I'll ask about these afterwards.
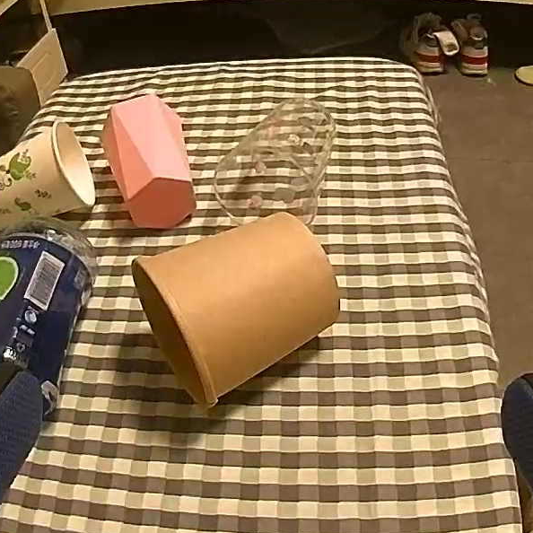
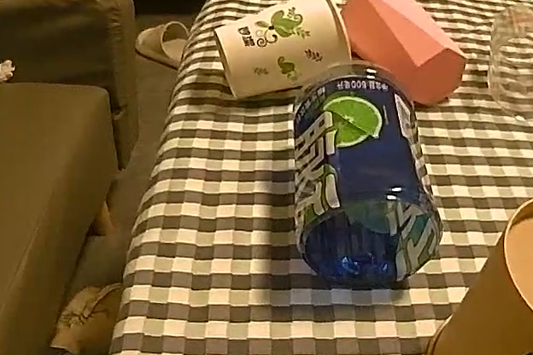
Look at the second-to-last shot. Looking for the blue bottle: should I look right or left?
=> left
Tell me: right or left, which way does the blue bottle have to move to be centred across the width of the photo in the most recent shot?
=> left
